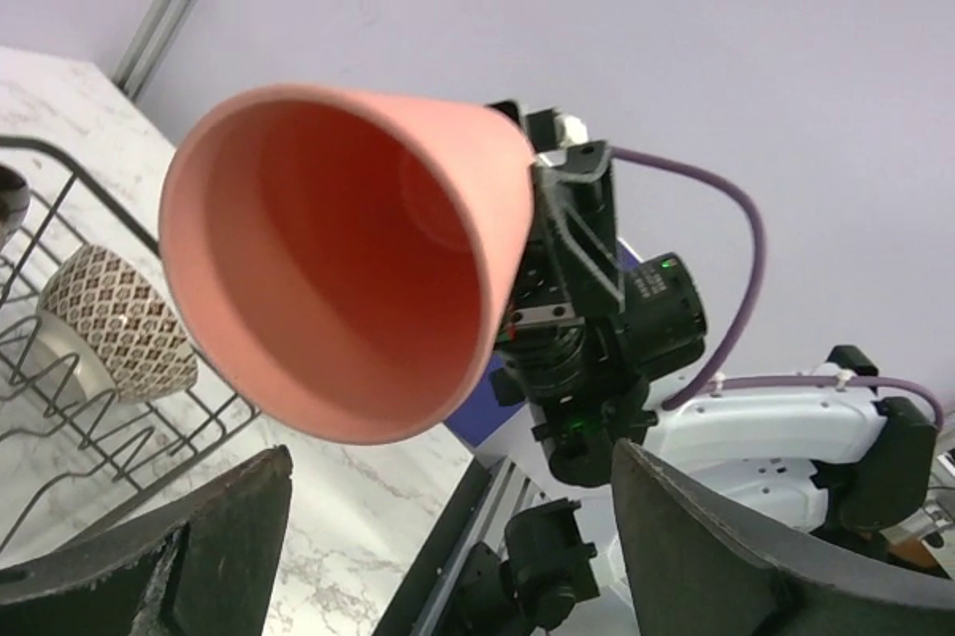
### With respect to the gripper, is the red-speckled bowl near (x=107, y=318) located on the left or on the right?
Left

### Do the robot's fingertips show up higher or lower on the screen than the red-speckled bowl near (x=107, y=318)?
Lower

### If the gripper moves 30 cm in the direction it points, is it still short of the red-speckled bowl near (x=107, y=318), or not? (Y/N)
N

